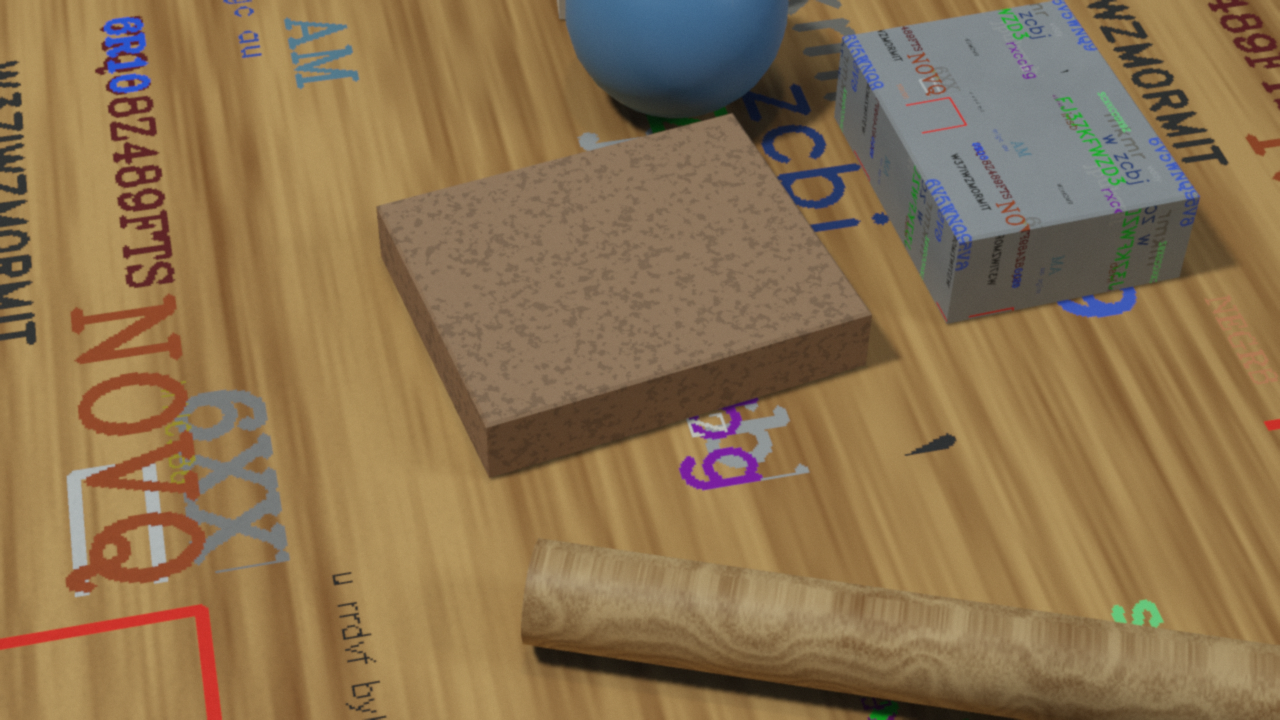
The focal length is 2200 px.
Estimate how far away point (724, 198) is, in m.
0.591
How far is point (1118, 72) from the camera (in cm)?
66.3
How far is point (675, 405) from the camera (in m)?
0.556
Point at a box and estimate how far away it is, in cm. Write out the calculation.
Pixel: (1012, 160)
Edge pixels: (871, 184), (1152, 128)
Apparent size = sqrt((1152 - 871)^2 + (184 - 128)^2) = 287 px
Actual size: about 7.8 cm
Distance = focal length * actual size / apparent size = 2200 * 7.8 / 287 = 59.8 cm
